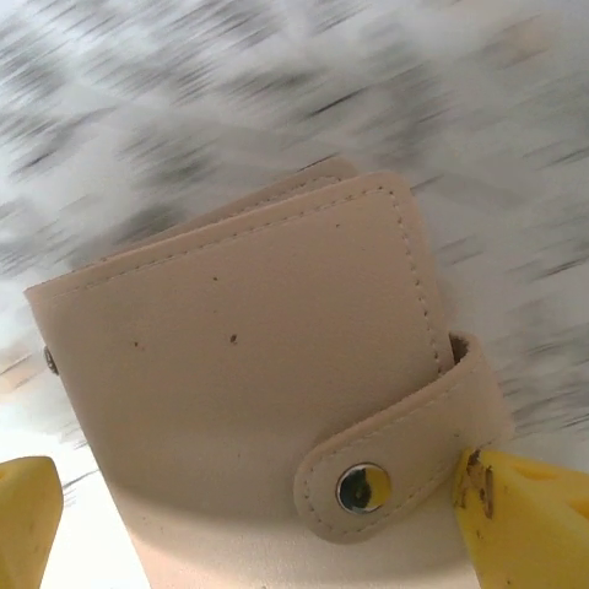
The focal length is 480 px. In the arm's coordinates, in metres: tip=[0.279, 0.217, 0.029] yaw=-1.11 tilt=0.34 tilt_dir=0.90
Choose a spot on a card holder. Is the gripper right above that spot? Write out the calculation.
Card holder: pixel (248, 356)
Where the gripper would land: (257, 475)
Gap right in the picture: about -0.001 m
Gap up in the picture: about 0.025 m
Picture right, in the arm's axes = (cos(yaw), sin(yaw)) = (cos(-1.11), sin(-1.11)) = (0.445, -0.896)
Picture up, in the arm's axes = (-sin(yaw), cos(yaw)) = (0.896, 0.445)
Move = gap right * picture right + gap up * picture up = -0.001 * (0.445, -0.896) + 0.025 * (0.896, 0.445) = (0.022, 0.012) m
Goal = tip + move = (0.279, 0.217) + (0.022, 0.012) = (0.301, 0.229) m
Length of the move = sqrt(0.022^2 + 0.012^2) = 0.025 m
Lined up (within 0.02 m)? 0.025 >= 0.02, so no
